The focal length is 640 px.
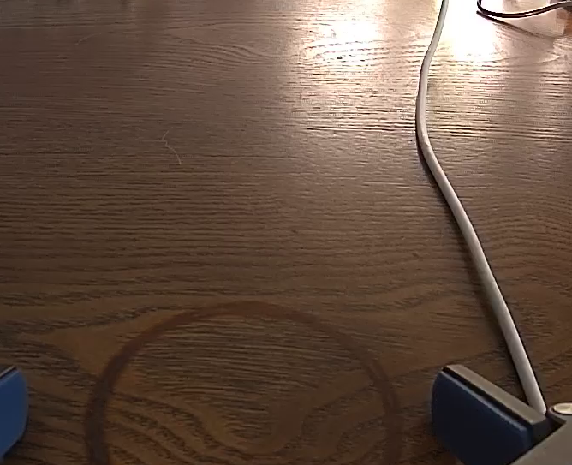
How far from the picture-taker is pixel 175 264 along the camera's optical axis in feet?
0.644

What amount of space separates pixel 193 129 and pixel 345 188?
0.070m

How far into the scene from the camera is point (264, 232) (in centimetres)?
21.0

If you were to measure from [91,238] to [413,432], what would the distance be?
11.8 centimetres

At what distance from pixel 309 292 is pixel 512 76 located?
201 mm

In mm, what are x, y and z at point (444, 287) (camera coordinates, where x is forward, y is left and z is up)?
(194, -49, -17)

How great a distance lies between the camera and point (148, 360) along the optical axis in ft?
0.546

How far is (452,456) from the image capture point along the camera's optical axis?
0.147m

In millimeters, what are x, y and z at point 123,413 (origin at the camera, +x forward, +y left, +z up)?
(152, 40, -45)

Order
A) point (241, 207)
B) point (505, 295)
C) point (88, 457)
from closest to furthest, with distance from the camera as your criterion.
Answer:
point (88, 457) < point (505, 295) < point (241, 207)

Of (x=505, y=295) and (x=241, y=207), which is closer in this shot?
(x=505, y=295)

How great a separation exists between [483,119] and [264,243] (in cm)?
13.4

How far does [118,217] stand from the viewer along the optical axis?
0.697ft

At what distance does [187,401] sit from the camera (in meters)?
0.157

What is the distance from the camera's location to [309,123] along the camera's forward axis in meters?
0.267

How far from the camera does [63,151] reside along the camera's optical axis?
24.3 centimetres

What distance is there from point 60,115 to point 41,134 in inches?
0.66

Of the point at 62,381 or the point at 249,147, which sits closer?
the point at 62,381

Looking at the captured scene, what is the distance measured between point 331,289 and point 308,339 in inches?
0.83

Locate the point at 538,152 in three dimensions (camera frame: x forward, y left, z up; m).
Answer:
(0.262, -0.109, 0.034)

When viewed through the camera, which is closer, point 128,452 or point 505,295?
point 128,452

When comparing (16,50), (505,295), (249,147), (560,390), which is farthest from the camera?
(16,50)

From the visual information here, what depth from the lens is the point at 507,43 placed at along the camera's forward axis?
359 millimetres
